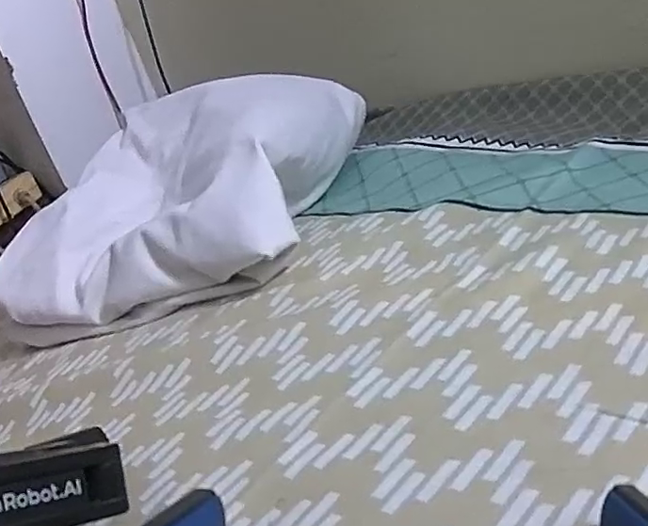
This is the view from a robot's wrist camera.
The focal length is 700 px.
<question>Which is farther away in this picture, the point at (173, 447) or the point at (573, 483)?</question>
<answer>The point at (173, 447) is the more distant one.</answer>
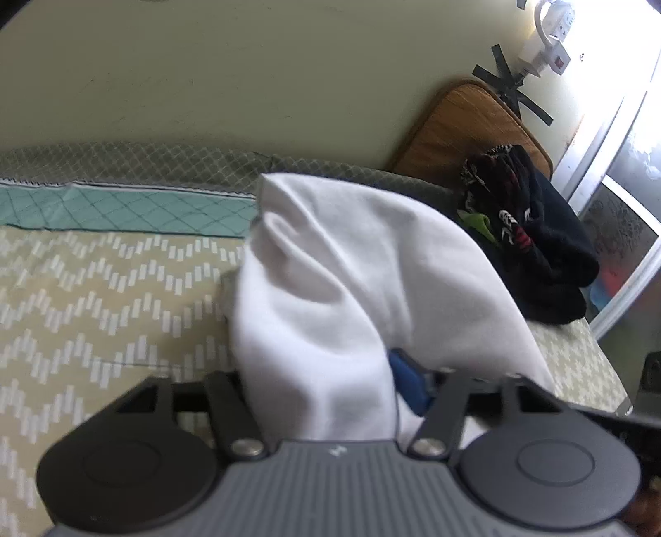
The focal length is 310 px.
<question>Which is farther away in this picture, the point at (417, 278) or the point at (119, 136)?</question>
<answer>The point at (119, 136) is the more distant one.</answer>
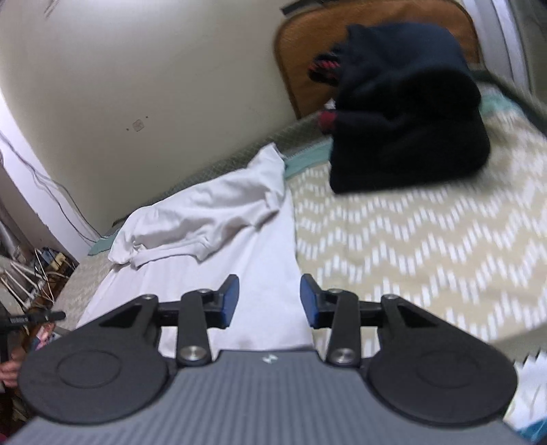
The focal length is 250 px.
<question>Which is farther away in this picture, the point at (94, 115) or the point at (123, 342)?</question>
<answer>The point at (94, 115) is the more distant one.</answer>
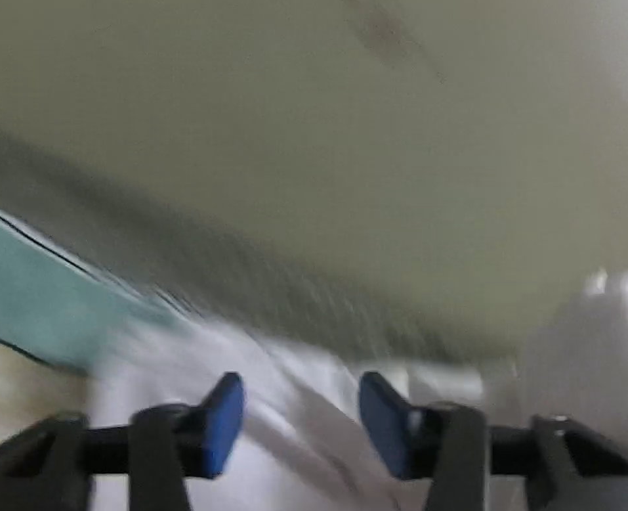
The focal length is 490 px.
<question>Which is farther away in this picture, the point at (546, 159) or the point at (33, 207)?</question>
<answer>The point at (546, 159) is the more distant one.</answer>
